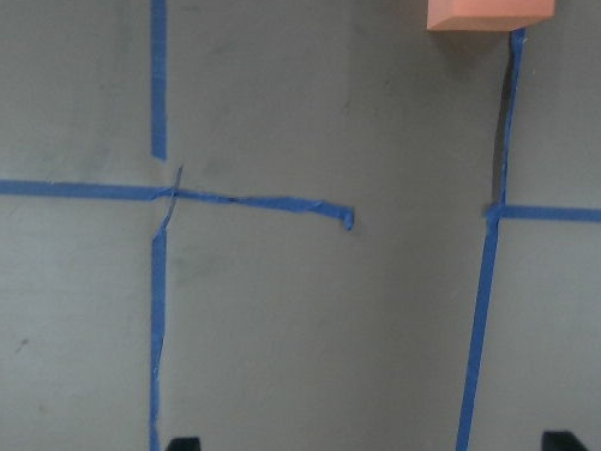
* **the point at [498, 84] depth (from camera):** 0.381 meters
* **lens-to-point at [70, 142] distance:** 0.375 meters
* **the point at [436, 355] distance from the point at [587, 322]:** 0.121 meters
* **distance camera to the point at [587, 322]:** 0.418 meters
